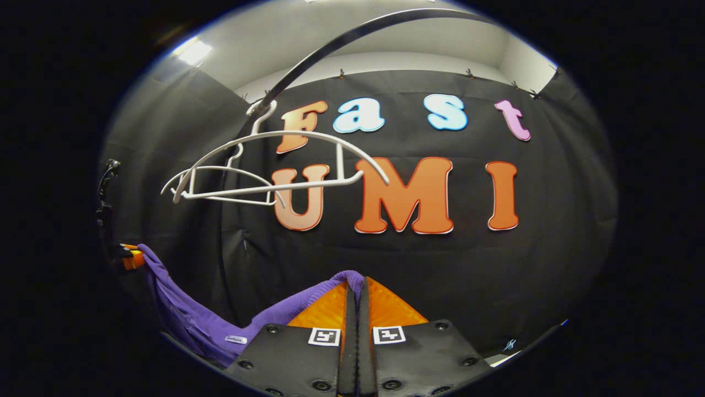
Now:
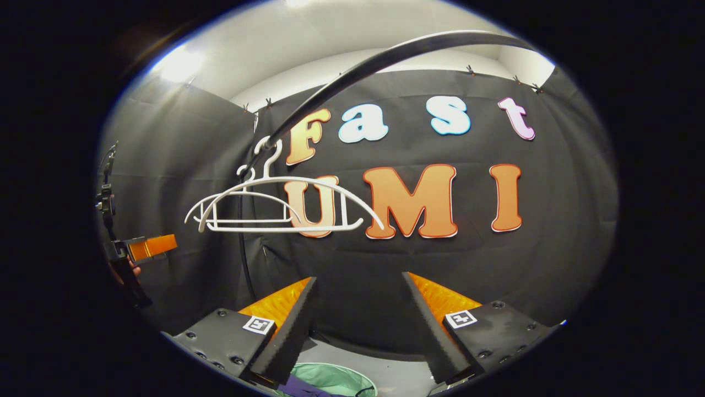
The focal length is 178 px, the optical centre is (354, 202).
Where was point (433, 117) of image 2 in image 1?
[430, 112]
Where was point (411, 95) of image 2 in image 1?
[409, 92]
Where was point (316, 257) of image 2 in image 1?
[300, 253]
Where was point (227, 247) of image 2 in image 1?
[206, 235]
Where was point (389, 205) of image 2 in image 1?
[381, 196]
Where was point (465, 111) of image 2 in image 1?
[462, 109]
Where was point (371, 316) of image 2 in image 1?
hidden
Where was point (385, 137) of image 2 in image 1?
[380, 129]
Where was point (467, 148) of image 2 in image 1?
[463, 143]
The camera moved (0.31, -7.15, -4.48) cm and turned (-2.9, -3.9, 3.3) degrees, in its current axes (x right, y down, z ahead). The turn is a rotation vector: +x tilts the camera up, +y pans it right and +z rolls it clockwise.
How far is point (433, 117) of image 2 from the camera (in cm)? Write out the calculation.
Match in image 1: (430, 112)
Lens distortion: too large to triangulate
Estimated depth: about 61.1 cm
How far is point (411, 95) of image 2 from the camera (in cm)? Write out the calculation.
Match in image 1: (409, 92)
Lens distortion: too large to triangulate
Estimated depth: about 63.9 cm
